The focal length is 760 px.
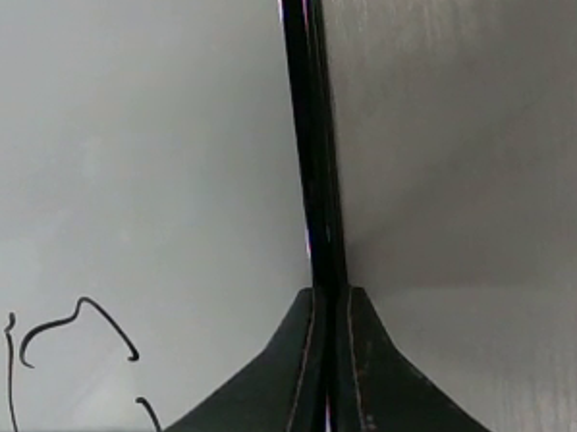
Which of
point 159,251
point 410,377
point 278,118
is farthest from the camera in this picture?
point 159,251

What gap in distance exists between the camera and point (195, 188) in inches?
5.96

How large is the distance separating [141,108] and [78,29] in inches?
0.79

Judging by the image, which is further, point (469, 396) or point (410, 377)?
point (469, 396)

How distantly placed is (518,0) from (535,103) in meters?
0.016

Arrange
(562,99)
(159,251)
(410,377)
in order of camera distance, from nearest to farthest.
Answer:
1. (410,377)
2. (562,99)
3. (159,251)

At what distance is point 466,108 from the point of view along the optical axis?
125 millimetres

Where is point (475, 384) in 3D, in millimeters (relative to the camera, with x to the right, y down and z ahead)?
(36, 32, 141)

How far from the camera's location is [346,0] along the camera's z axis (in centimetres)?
12.8

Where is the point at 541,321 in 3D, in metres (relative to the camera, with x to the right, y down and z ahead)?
(0.045, 0.019, 0.132)

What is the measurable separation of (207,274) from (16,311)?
5.7 cm

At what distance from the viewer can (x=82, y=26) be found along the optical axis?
0.150 m

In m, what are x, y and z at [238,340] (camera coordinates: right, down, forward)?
(-0.010, 0.026, 0.160)

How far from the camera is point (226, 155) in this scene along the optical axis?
14.6 cm

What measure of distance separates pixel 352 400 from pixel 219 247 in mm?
70

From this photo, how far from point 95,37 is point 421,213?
0.236 ft

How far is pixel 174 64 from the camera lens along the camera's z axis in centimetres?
14.4

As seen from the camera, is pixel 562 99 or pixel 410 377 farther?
pixel 562 99

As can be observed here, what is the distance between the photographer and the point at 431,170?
13.1 cm

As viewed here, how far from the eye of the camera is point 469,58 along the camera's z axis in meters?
0.122

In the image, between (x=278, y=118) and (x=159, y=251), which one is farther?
(x=159, y=251)

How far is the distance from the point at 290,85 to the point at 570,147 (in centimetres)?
5.0

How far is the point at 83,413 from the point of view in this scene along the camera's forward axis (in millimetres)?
188
